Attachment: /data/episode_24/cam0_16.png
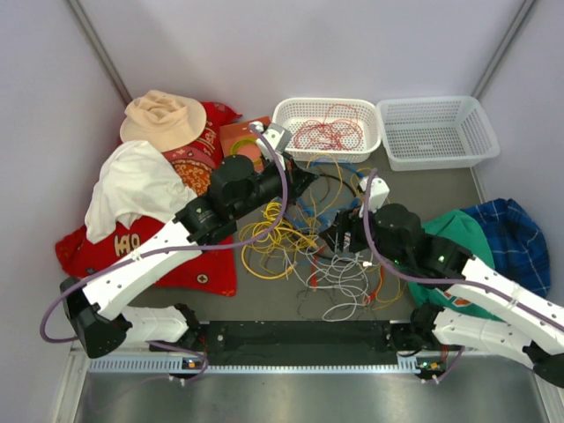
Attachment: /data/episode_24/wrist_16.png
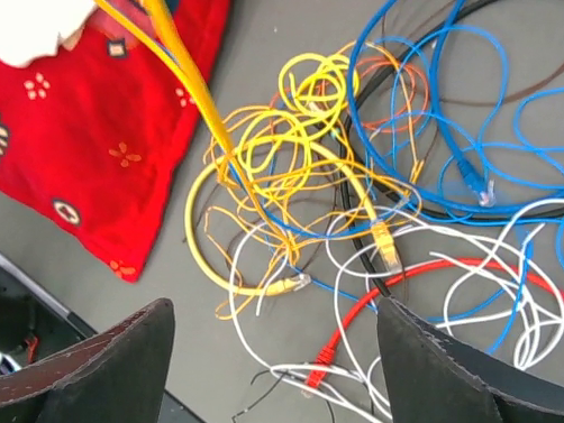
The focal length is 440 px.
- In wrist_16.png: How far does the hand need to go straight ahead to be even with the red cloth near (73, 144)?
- 0.275m
